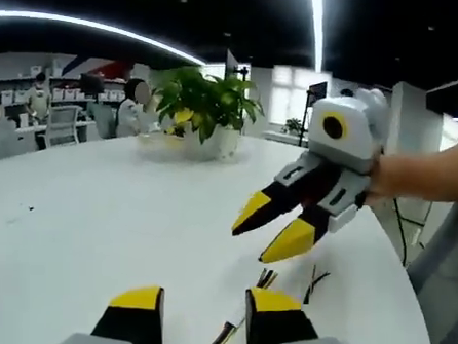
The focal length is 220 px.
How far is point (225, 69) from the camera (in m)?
1.840
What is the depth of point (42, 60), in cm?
310.8
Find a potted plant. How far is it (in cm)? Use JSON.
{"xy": [204, 108], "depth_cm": 63.5}
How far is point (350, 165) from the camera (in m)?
0.184
